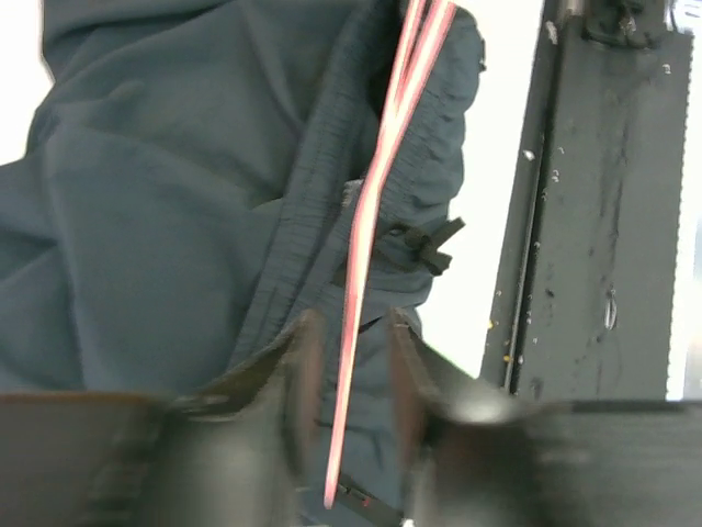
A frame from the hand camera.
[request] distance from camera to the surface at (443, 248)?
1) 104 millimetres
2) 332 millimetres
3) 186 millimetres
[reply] 2
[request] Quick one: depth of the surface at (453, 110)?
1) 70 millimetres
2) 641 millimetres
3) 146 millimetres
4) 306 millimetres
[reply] 4
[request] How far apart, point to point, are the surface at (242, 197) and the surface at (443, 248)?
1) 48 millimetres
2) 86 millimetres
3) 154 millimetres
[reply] 3
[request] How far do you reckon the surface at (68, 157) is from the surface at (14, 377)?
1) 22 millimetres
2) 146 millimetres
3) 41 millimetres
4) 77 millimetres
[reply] 2
